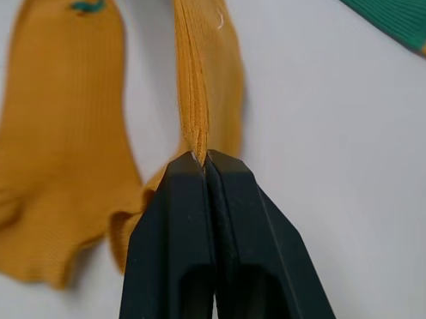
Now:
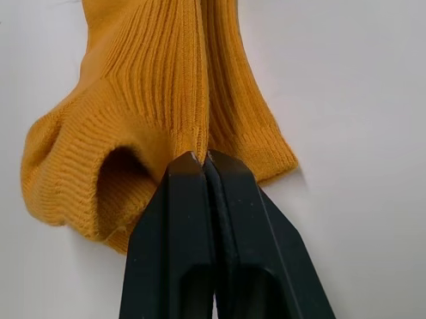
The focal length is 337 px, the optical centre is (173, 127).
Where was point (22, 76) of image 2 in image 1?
out of view
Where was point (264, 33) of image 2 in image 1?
[137, 102]
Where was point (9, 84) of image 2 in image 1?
out of view
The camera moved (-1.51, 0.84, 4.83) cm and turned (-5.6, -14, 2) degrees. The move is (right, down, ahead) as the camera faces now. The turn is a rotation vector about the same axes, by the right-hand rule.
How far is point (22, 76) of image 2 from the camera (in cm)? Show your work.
Same point in image 1: out of view, so can't triangulate
Depth by eye ≈ 18.0 cm
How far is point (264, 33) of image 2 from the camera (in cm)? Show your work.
Same point in image 1: (137, 102)
Lens distortion: small
With the camera's turn undone = (137, 102) rotated by (5.6, 14, -2) degrees = (218, 68)
Disparity in x = 218 − 264 = -46 px
Pixels from centre = 218 − 173 = 45 px
Depth = (focal length × move right − pixels from centre × move ahead) / disparity = (337 × (-1.51) − 45 × 4.83) / (-46) = (-508.87 − 217.35) / (-46) = -726.22 / (-46) = 15.8 cm
